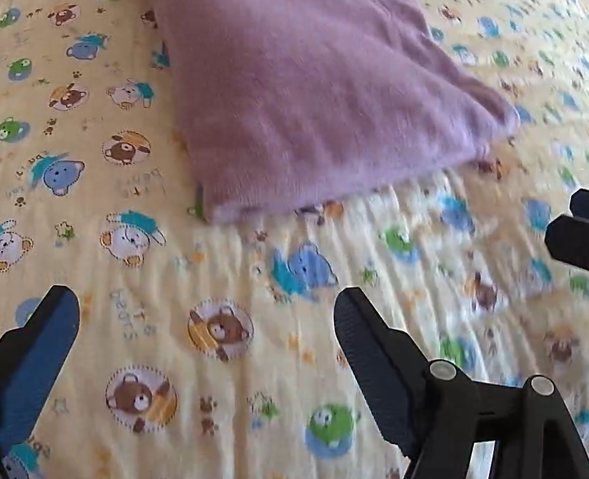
Q: How far away does the small purple knitted garment located at 308,67 sit from the point where this was shot? Roughly is fine.
A: The small purple knitted garment located at 308,67 sits about 22 cm away.
Q: Find the distance between the surface at 162,156 and the camera. Roughly is fine.
A: 24 cm from the camera.
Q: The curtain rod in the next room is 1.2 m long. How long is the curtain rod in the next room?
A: The curtain rod is 1.2 m long.
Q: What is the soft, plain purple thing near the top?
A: It is a piece of purple cloth, laid out fairly flat.
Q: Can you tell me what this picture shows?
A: A purple cloth lies on a cream sheet printed with cartoon animals, with black gripper fingers reaching in from the edges.
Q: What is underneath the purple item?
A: The cream fabric with cartoon animals
